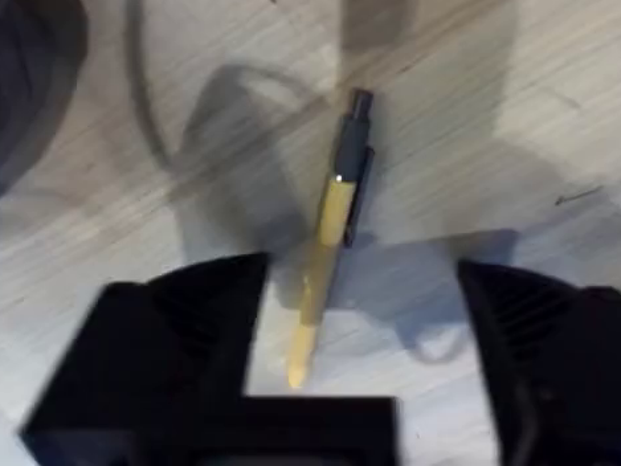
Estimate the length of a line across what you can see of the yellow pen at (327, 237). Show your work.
Physical span ≈ 1.4 cm
Edge pixels: (315, 235), (349, 243)
Span in pixels = sqrt((349 - 315)^2 + (243 - 235)^2) = 35 px
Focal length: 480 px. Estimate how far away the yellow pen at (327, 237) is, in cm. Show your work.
Distance = focal length * physical span / span in pixels = 480 * 1.4 / 35 = 19.2 cm
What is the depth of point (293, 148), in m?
0.185
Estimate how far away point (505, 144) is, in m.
0.182
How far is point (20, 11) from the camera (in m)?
0.158
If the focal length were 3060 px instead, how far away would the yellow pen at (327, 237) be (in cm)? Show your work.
Distance = focal length * physical span / span in pixels = 3060 * 1.4 / 35 = 122.4 cm
